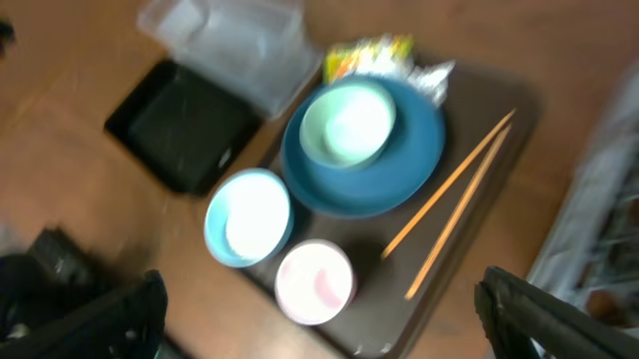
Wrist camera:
### Between the small green bowl at (349, 116) and the large blue bowl at (362, 192), which object is the farther one from the gripper's fingertips?
small green bowl

### Looking at this shot, is the black tray at (373, 329) on the right side of the fingertips? Answer yes or no.
yes

### Would the gripper fingertips overshoot the black tray at (373, 329) given a forward move of 130 mm? Answer yes or no.
no

